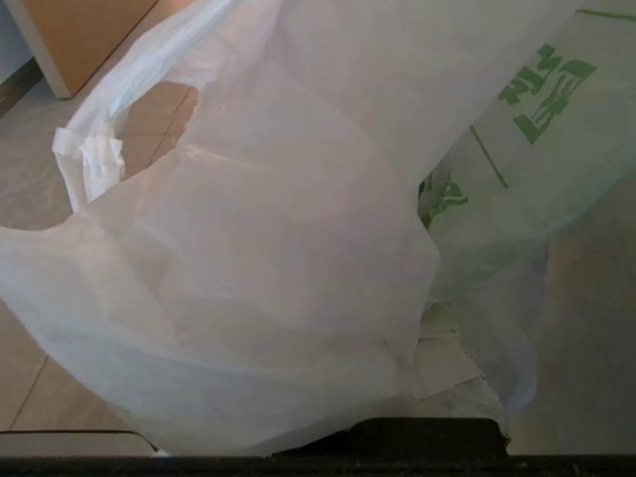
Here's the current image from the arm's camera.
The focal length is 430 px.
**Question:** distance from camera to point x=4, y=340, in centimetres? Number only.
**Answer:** 84.5

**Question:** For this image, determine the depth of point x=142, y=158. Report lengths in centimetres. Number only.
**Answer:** 121.6

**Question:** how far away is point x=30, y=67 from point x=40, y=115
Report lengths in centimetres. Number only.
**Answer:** 27.8

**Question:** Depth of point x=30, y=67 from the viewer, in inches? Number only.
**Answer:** 61.9

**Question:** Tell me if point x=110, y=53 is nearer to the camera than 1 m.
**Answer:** no

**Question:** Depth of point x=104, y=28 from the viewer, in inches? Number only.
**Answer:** 66.4

